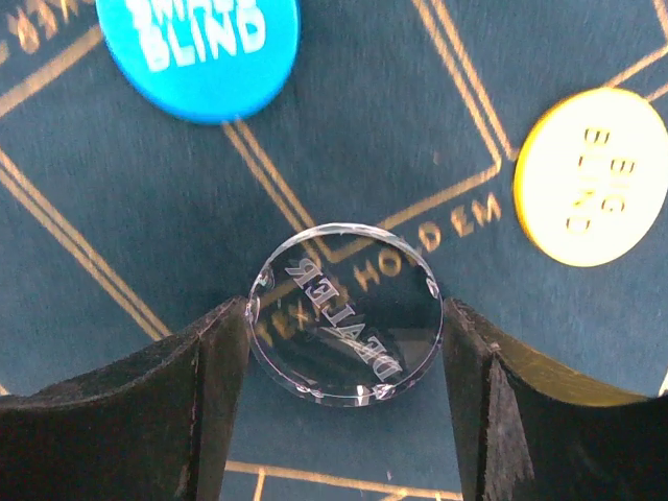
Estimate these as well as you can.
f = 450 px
The blue disc button at (204, 52) appears at a camera distance of 5 inches.
Horizontally, the blue disc button at (204, 52) is offset from the gripper to the left.
The cream round button at (594, 164) lies to the gripper's right.
